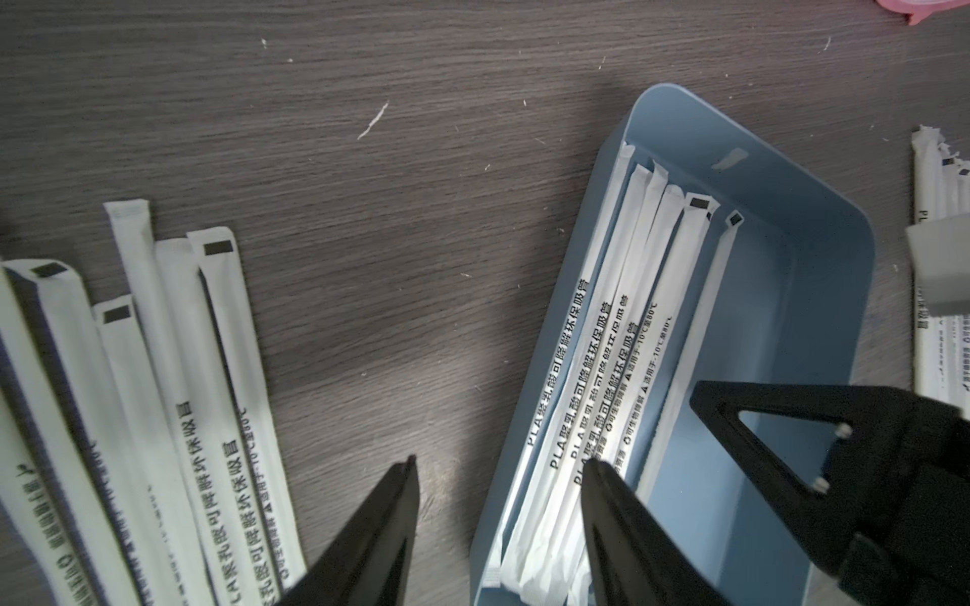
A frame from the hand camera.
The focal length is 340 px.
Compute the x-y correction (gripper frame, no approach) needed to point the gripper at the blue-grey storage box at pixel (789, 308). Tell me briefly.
It's 20.4 cm right and 2.5 cm down.
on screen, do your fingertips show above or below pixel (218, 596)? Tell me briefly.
In the image, the fingertips are above pixel (218, 596).
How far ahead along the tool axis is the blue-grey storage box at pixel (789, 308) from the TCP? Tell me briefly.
14.0 cm along the approach axis.
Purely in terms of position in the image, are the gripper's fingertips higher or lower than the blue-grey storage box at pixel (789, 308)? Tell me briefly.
In the image, the gripper's fingertips appear lower than the blue-grey storage box at pixel (789, 308).
